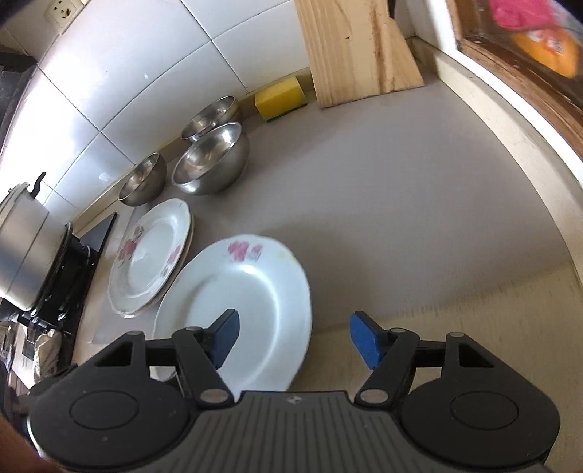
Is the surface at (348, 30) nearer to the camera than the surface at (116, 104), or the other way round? surface at (348, 30)
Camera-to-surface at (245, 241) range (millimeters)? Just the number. 251
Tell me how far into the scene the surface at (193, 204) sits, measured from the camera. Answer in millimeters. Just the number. 369
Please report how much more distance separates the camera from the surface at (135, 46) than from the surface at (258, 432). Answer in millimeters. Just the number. 262
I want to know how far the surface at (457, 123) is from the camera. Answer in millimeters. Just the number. 226
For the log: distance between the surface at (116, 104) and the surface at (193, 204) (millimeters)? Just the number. 316
